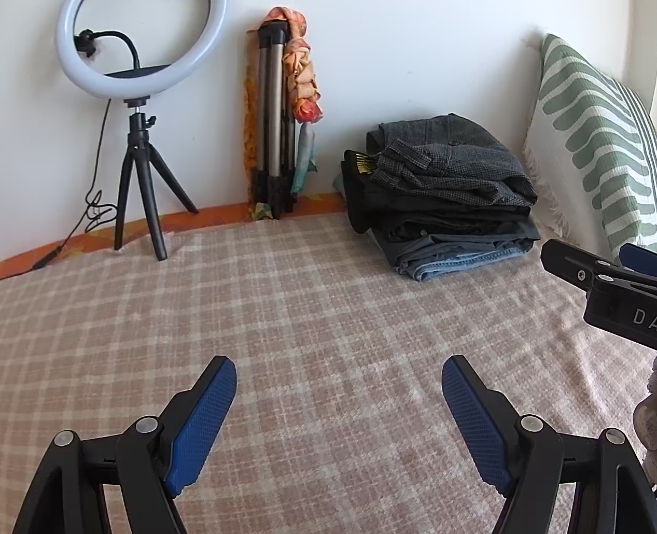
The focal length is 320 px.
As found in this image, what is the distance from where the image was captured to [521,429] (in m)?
0.062

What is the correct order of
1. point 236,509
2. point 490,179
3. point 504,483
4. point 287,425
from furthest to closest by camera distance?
point 490,179 → point 287,425 → point 236,509 → point 504,483

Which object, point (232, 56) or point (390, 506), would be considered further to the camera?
point (232, 56)

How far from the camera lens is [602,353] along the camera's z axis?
27.1 cm

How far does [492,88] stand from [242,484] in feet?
2.391

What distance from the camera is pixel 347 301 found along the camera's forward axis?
34.5 centimetres

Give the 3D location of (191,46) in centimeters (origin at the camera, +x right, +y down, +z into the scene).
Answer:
(-20.3, -32.3, 35.5)

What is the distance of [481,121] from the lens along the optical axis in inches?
21.83

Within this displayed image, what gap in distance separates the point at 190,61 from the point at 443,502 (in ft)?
1.793

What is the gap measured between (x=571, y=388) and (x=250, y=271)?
39.0 centimetres

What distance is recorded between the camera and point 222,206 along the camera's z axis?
0.527 metres

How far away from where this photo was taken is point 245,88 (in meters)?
0.422

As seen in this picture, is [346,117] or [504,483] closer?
[504,483]

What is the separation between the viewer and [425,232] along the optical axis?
1.220 ft

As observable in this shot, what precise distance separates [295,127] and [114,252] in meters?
0.324

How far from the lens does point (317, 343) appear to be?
29.7 cm

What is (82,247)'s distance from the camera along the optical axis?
42.4 centimetres

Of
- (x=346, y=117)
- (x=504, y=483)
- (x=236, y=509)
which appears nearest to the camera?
(x=504, y=483)

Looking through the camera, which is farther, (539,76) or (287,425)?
(539,76)

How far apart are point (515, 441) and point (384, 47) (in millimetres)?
555

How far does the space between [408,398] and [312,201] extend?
37.8cm

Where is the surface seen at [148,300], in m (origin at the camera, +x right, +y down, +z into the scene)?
(-0.212, 0.038, 0.331)

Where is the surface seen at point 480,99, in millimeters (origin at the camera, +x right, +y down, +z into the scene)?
(300, -338, 523)
